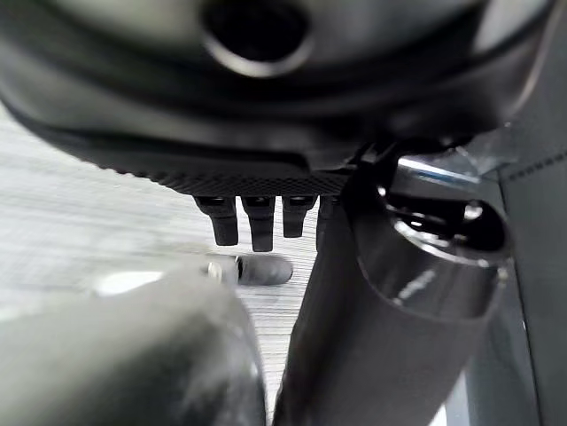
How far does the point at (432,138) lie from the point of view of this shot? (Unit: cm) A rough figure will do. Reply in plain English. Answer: The distance from the camera to the point at (432,138) is 6 centimeters.
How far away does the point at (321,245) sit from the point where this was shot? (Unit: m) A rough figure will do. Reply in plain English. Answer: Along the camera's viewing axis, the point at (321,245) is 0.09 meters out.
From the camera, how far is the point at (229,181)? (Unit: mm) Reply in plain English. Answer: The point at (229,181) is at a depth of 79 millimeters.
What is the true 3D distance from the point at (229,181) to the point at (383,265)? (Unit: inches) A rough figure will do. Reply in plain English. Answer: The direct distance between the point at (229,181) and the point at (383,265) works out to 2 inches.
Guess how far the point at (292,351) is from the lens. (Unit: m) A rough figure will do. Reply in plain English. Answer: Along the camera's viewing axis, the point at (292,351) is 0.10 meters out.
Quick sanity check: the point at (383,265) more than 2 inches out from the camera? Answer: yes
